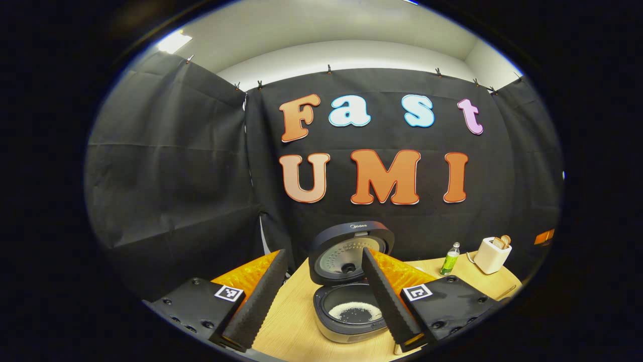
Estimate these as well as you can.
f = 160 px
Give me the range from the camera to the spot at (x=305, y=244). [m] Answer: 1.019 meters
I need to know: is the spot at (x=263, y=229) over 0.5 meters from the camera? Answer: Yes
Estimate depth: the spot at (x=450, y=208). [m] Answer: 0.677 meters
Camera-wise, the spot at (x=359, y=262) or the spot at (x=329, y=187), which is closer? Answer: The spot at (x=359, y=262)
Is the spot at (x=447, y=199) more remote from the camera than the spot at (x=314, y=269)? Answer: Yes
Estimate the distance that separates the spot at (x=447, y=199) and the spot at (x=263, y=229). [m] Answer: 1.219 meters
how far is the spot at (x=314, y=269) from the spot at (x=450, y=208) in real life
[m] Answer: 0.814 meters
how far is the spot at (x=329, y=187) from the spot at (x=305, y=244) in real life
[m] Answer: 0.488 meters
